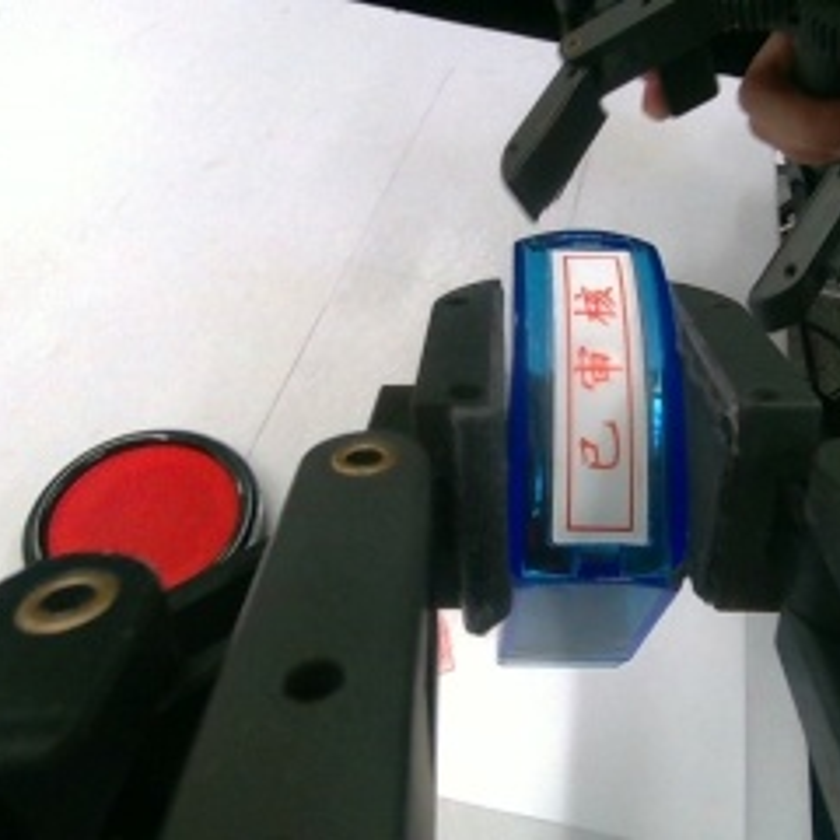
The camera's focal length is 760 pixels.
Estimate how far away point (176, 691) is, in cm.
6.5
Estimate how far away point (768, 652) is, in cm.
24.9
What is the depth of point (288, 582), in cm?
6.2
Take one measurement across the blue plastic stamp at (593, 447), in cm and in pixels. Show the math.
Actual span ~ 2.1 cm
Opposite edges: (512, 445), (683, 451)
Apparent span = sqrt((683 - 512)**2 + (451 - 445)**2) = 171 px
